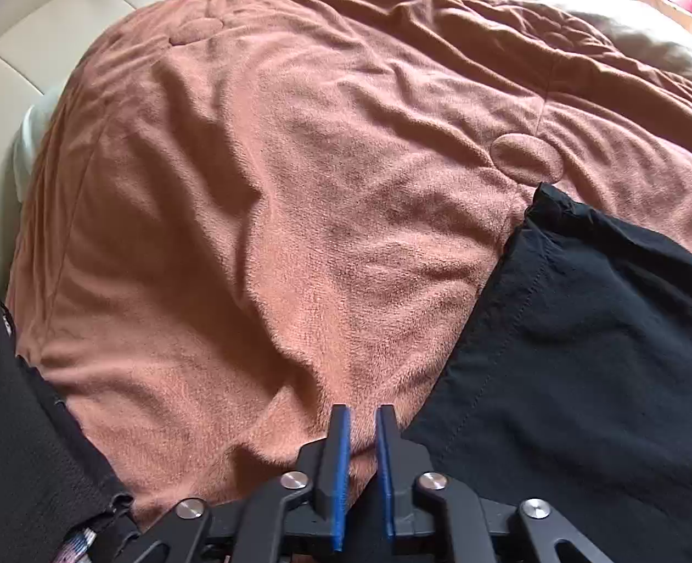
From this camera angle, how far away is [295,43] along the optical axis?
0.254 meters

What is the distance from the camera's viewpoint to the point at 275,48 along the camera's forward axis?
9.50 inches

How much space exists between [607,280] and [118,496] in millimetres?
288

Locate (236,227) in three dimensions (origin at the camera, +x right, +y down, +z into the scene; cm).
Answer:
(-6.6, -3.4, 19.5)

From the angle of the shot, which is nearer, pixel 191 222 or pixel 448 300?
pixel 448 300

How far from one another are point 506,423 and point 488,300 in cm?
5.6

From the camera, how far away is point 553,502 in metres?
0.092

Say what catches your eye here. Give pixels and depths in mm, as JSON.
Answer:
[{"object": "brown blanket", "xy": [302, 193], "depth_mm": 212}]

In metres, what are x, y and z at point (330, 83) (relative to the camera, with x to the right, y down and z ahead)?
(-0.014, -0.163, 0.242)

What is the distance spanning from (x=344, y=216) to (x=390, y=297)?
6.2 centimetres

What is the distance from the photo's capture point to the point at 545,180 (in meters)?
0.192

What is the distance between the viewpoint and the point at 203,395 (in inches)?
6.52

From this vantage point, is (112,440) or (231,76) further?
(231,76)

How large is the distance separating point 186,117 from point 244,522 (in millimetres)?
244

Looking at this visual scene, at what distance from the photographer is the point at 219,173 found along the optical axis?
200mm

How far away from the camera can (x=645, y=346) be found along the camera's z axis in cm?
11.6

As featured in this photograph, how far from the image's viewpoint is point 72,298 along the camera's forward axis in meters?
0.221
